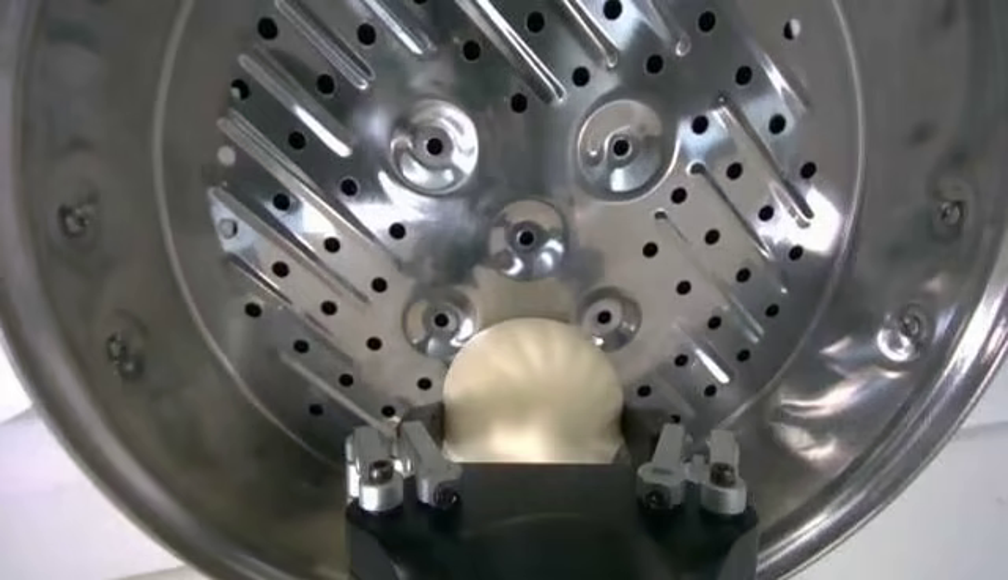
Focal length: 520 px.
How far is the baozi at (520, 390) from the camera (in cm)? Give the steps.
Physical span ≈ 8.3 cm
Endpoints: (443, 390), (622, 390)
Span in pixels = 622 - 443 = 179 px
Distance from the camera = focal length · physical span / span in pixels = 520 · 8.3 / 179 = 24.1 cm
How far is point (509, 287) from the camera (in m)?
0.223
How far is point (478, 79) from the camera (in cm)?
19.1
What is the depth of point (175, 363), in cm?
19.8
